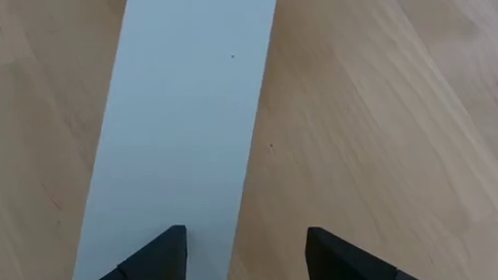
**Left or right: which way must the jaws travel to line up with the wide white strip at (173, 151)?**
left

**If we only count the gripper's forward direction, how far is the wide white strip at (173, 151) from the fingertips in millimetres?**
14 mm

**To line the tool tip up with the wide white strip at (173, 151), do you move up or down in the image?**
up

